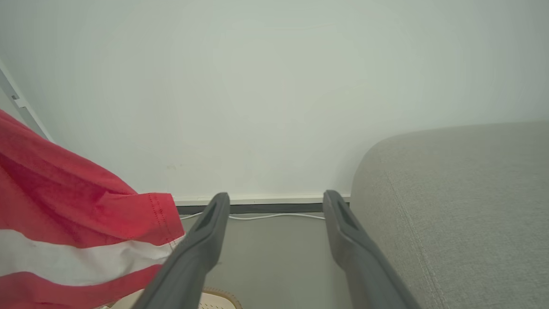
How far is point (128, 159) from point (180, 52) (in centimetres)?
43.6

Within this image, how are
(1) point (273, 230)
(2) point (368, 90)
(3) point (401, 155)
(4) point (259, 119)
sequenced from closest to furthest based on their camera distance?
(3) point (401, 155) < (2) point (368, 90) < (4) point (259, 119) < (1) point (273, 230)

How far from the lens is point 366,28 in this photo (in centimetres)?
51.5

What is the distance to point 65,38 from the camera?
23.59 inches

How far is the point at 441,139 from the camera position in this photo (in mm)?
403

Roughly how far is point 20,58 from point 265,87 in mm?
706

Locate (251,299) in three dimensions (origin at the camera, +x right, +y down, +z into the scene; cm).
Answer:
(-5.9, 37.0, 55.7)

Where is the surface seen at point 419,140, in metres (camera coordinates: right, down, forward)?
(0.263, -0.025, 0.425)

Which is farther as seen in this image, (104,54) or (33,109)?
(33,109)

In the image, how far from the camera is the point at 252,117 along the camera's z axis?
0.66m

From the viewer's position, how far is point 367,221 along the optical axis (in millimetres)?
378

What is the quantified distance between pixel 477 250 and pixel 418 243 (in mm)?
55

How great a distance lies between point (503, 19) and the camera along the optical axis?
466mm

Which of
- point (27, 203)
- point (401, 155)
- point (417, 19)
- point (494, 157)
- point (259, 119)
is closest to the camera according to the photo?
point (27, 203)

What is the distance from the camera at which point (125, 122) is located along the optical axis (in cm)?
71.3

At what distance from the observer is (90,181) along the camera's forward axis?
19.1 centimetres

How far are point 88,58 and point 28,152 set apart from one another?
607 mm

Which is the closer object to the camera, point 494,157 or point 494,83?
point 494,157

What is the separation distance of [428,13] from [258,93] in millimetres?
398

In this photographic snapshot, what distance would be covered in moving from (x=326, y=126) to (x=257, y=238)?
1.346 feet

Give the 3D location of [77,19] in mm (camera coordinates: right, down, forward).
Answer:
(-483, -331, 572)

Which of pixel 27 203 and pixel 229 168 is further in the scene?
pixel 229 168

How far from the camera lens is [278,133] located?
67.2 cm
